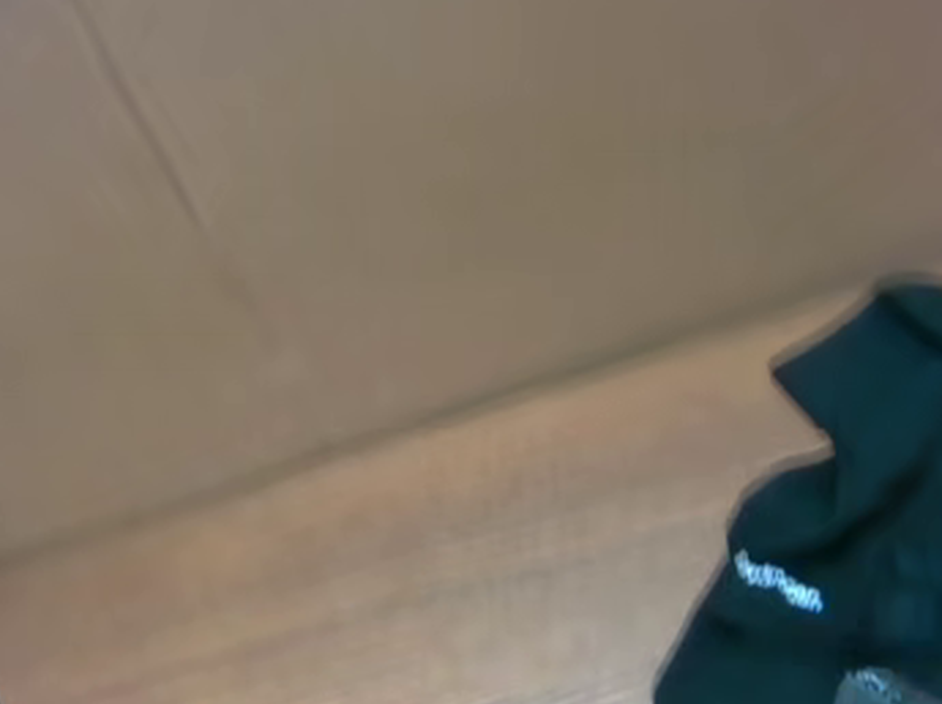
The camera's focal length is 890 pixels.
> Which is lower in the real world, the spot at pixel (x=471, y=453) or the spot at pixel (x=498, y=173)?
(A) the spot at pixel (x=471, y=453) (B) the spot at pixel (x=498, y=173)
A
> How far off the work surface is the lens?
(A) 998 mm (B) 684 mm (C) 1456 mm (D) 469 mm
D
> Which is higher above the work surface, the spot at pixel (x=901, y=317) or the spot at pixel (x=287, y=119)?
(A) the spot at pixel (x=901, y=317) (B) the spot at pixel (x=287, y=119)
B
